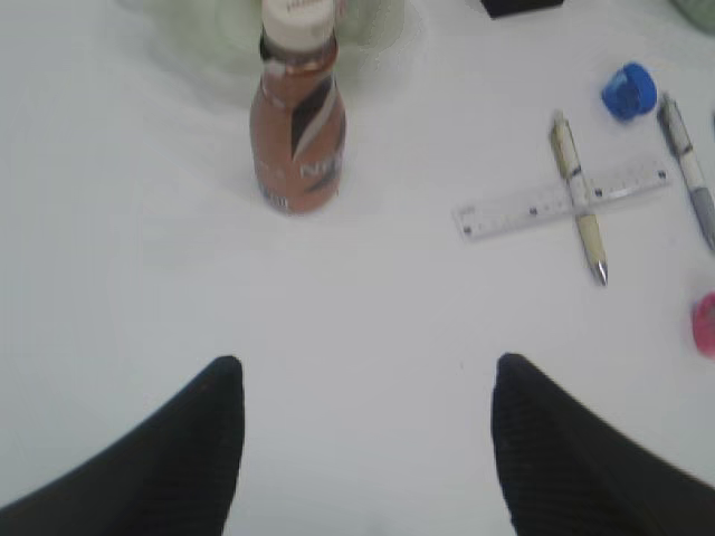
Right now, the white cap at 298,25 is 179 mm from the gripper tips.
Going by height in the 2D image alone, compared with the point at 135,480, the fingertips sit higher.
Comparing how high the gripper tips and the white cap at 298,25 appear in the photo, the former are lower.
